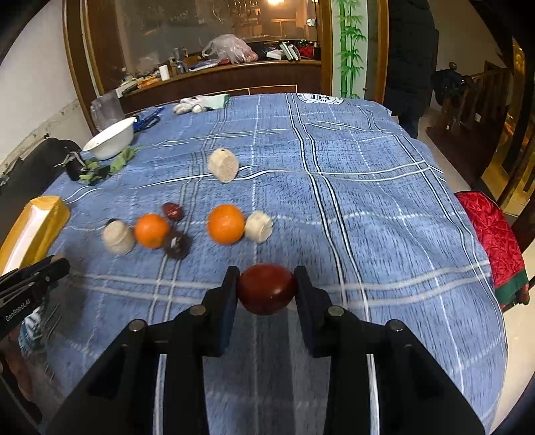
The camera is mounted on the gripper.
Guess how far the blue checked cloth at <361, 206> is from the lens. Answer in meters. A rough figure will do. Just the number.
0.19
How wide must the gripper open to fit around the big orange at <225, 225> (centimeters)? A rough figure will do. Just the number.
3
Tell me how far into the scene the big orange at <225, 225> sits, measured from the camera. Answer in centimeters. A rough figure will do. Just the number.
17
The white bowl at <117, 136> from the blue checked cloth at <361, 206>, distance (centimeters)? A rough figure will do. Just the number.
47
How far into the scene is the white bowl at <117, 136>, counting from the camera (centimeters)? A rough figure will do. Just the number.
33
